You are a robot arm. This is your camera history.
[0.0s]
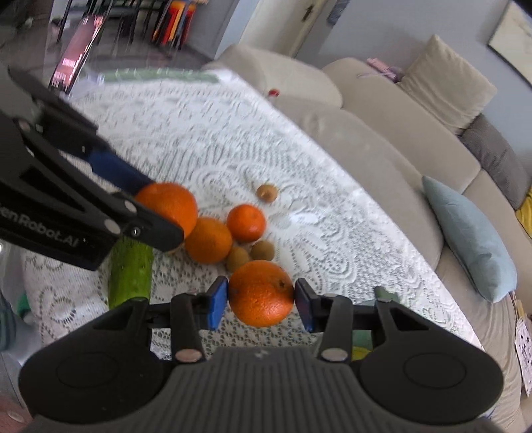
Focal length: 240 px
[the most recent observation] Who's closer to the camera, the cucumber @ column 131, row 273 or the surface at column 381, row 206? cucumber @ column 131, row 273
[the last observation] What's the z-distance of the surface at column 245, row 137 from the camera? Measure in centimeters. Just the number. 44.6
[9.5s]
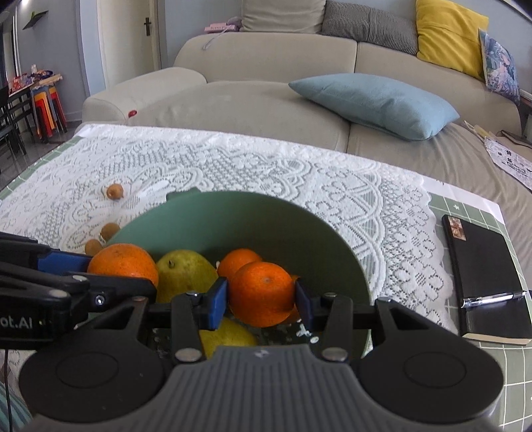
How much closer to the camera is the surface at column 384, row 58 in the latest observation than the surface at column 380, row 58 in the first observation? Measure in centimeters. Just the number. 25.7
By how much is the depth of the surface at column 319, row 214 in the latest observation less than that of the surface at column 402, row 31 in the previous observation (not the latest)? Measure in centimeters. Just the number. 62.4
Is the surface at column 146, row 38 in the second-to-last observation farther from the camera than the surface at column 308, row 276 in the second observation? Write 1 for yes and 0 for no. 1
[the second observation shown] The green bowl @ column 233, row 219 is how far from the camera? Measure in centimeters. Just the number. 22.6
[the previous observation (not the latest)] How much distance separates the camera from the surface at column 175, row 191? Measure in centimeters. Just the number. 14.7
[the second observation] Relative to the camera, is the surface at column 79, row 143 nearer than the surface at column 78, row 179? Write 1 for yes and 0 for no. 0
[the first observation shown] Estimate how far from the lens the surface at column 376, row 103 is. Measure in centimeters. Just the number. 105.9
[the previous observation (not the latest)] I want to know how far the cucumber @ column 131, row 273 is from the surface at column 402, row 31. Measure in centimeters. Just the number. 167.9
